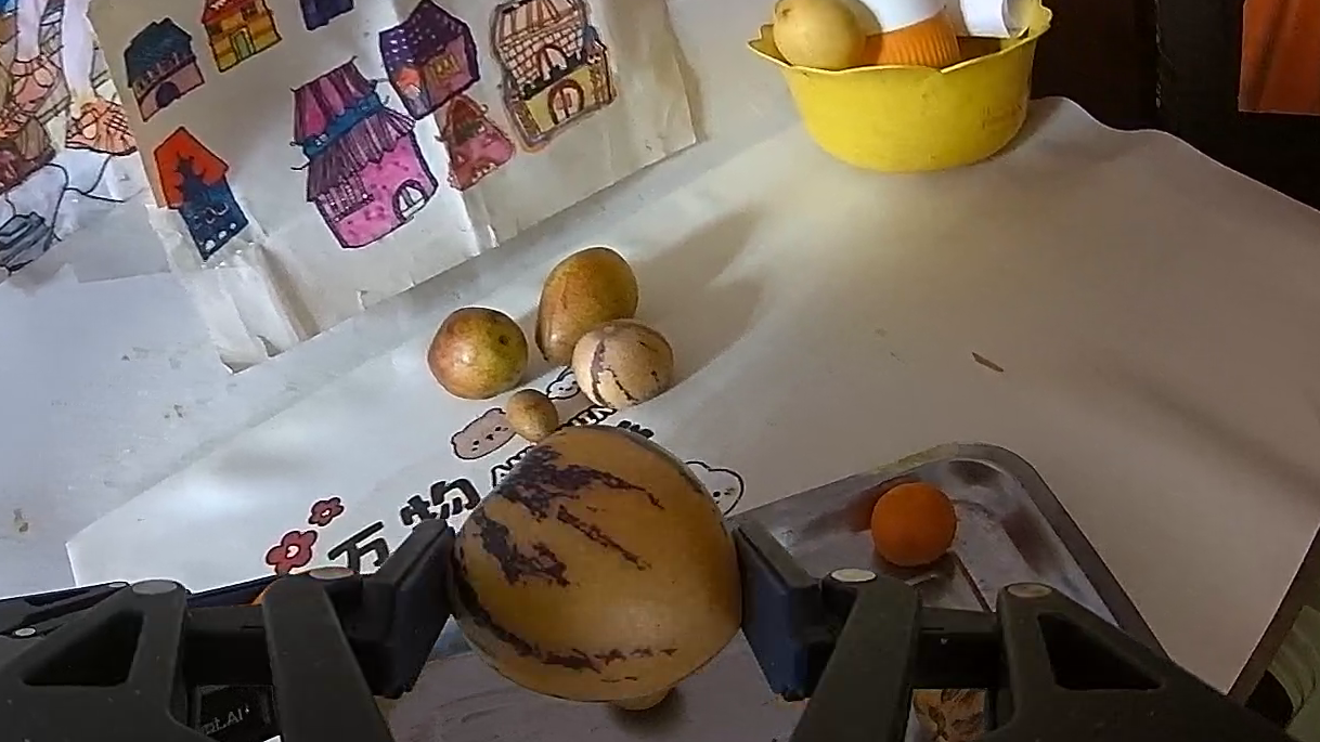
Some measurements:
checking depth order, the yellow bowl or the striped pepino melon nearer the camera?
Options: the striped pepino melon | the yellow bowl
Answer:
the striped pepino melon
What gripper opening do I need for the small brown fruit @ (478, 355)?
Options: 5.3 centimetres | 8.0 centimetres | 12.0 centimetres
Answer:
5.3 centimetres
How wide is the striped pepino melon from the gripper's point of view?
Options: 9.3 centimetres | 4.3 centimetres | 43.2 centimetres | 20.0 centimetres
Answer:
4.3 centimetres
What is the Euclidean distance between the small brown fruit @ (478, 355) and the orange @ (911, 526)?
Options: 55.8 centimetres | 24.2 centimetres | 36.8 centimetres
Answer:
24.2 centimetres
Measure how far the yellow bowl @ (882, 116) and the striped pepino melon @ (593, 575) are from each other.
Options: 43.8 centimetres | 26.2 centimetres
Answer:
43.8 centimetres
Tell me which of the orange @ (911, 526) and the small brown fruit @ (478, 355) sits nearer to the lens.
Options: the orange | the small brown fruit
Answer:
the orange
